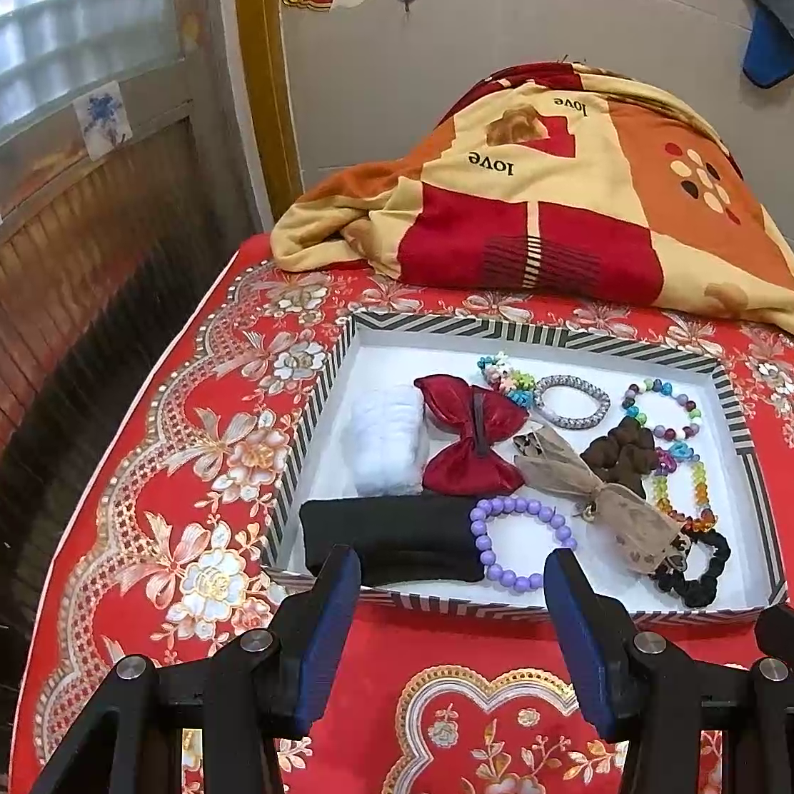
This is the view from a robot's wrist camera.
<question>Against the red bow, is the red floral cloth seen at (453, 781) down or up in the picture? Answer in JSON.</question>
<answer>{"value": "down"}</answer>
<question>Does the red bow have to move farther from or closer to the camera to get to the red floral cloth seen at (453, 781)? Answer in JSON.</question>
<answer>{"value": "closer"}</answer>
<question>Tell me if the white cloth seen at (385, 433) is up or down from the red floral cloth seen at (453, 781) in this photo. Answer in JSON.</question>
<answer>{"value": "up"}</answer>
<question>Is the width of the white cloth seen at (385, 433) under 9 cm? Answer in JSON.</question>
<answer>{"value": true}</answer>
